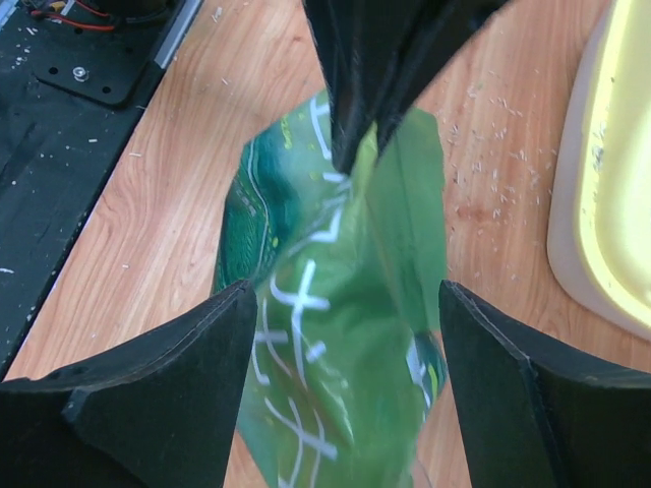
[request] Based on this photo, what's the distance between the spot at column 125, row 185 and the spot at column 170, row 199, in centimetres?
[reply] Going straight from the spot at column 125, row 185 to the spot at column 170, row 199 covers 3.4 cm.
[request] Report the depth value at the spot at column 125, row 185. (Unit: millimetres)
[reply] The camera sees the spot at column 125, row 185 at a depth of 333 mm.
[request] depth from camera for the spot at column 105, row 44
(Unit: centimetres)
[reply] The distance between the lens and the spot at column 105, row 44 is 35.2 cm.
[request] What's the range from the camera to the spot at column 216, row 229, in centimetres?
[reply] The spot at column 216, row 229 is at a depth of 33.5 cm.
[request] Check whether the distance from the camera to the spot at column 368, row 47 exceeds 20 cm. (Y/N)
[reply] N.
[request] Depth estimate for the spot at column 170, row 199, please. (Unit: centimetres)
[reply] The estimated depth of the spot at column 170, row 199 from the camera is 33.6 cm.
